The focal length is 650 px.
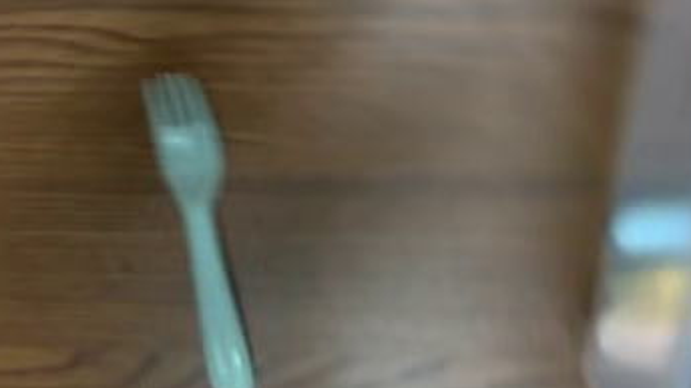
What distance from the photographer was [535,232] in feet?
0.964

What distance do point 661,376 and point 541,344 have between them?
59 mm

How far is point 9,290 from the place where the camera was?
0.984ft

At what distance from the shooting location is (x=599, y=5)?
266 millimetres

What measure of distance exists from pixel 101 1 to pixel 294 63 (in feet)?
0.269

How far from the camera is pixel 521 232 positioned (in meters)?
0.294

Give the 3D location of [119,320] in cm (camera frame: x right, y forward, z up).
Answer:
(-11.1, 30.6, -6.2)

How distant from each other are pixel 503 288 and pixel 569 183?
5.4 centimetres

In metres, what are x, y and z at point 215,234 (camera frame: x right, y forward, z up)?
(-0.059, 0.291, -0.018)

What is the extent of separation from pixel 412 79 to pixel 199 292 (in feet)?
0.436

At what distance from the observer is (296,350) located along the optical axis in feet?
1.021

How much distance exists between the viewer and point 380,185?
0.286 meters

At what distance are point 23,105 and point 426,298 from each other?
0.199 m

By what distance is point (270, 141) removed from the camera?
0.918ft

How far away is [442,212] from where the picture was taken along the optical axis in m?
0.290

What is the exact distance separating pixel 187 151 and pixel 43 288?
0.104m

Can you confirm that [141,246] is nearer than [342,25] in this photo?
No

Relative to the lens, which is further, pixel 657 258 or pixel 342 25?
pixel 657 258

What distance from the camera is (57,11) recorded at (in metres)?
0.262

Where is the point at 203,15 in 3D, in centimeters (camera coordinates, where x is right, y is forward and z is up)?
(-5.7, 26.4, 7.2)

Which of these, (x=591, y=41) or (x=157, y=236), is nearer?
(x=591, y=41)
